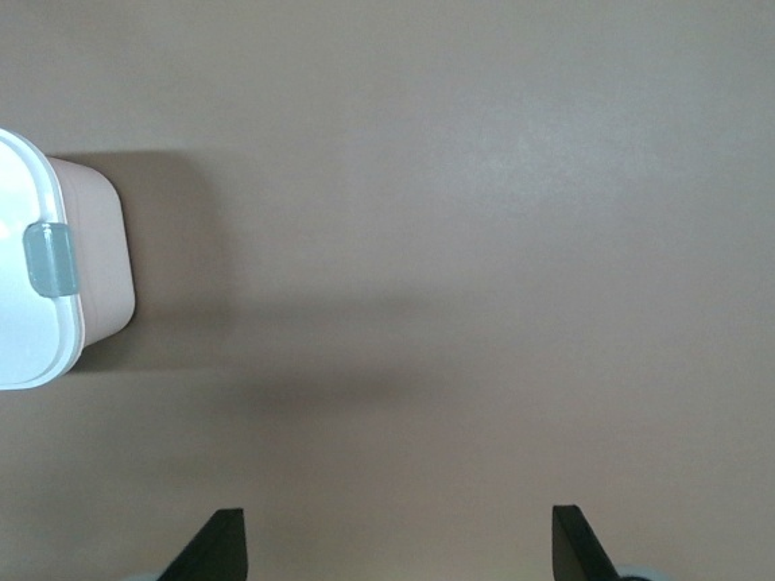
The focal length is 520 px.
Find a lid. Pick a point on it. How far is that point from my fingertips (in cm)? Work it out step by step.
Where the fingertips would meet: pixel (400, 515), depth ≈ 16.4 cm
Lid: pixel (41, 302), depth ≈ 46.7 cm
Forward = object depth - fingertip depth = 46.7 - 16.4 = 30.3 cm
Right of the fingertips ≈ -34.5 cm
Down from the fingertips ≈ -8.1 cm
Straight-line distance = √(forward² + right² + down²) = √(30.3² + (-34.5)² + (-8.1)²) = 46.6 cm
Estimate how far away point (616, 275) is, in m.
0.596
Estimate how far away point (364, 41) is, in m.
0.554
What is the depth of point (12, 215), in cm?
45.2
